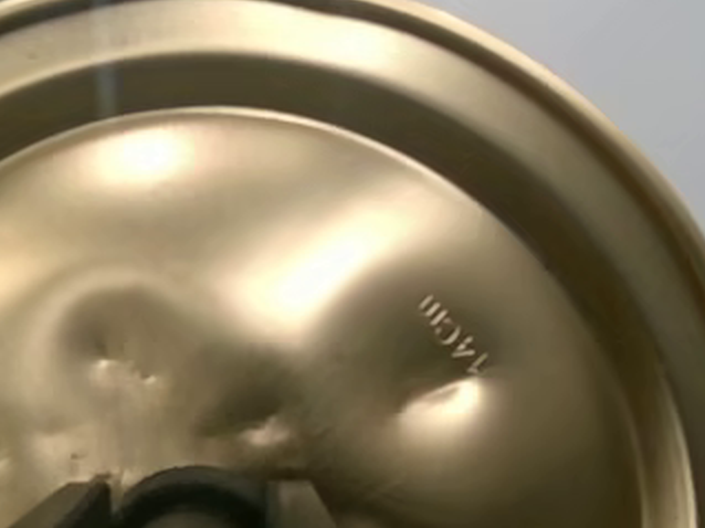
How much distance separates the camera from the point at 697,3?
35.9cm

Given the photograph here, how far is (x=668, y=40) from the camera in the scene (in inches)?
14.04

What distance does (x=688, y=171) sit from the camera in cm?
35.7

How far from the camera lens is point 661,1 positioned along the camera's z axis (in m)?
0.357
